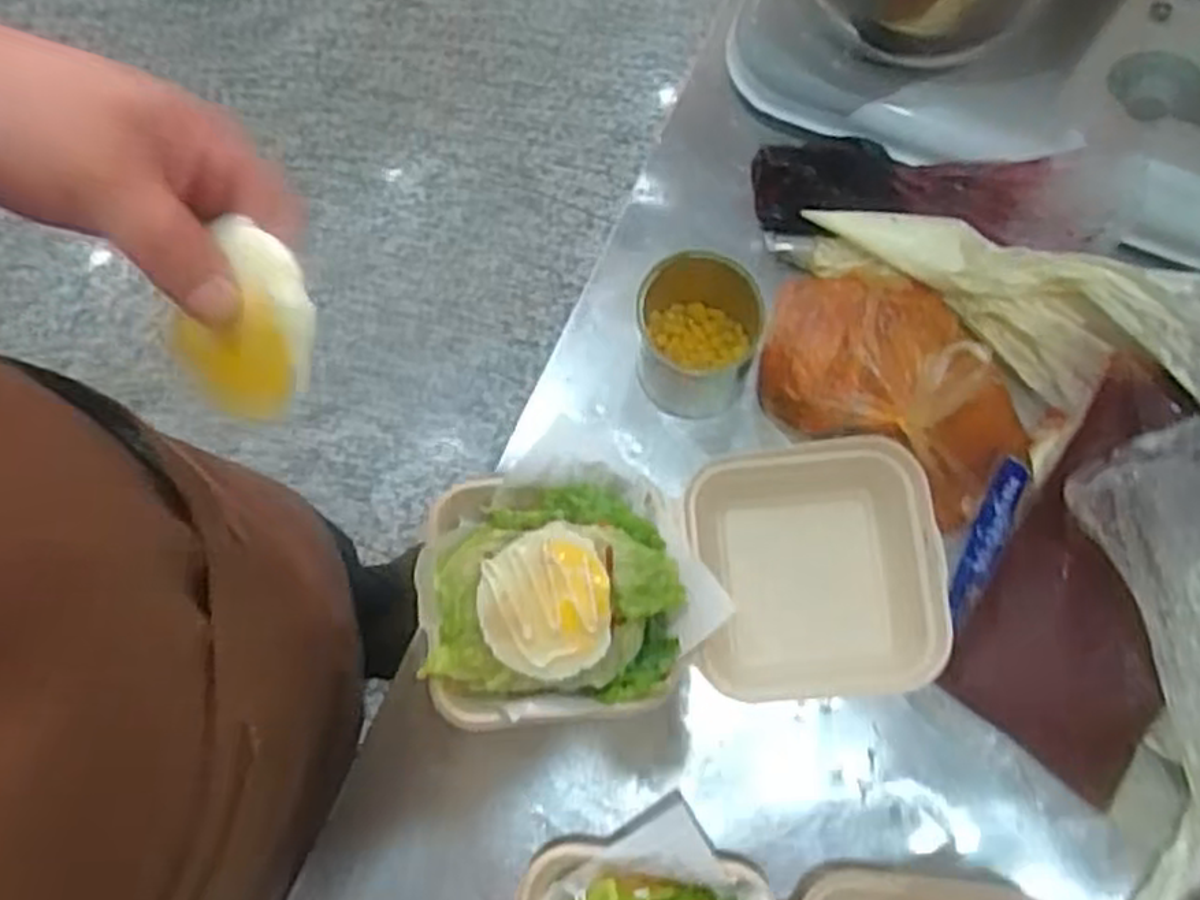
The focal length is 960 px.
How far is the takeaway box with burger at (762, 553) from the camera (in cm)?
57.6
